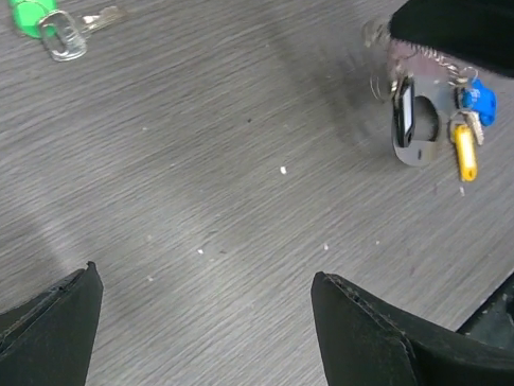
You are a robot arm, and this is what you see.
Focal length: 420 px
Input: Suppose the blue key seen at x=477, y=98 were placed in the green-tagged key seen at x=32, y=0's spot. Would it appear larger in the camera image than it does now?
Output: Yes.
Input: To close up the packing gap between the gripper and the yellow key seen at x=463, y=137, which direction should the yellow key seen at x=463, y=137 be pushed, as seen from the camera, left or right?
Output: Left.
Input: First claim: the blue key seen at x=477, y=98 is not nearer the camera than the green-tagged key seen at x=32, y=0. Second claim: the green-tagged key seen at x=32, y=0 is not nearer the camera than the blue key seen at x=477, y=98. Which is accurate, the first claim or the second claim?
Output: The first claim.
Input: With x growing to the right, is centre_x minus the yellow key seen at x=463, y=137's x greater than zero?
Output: No.
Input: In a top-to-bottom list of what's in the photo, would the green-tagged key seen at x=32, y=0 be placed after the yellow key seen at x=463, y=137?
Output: No.
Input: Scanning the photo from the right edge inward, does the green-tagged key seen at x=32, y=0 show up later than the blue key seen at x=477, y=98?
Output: Yes.
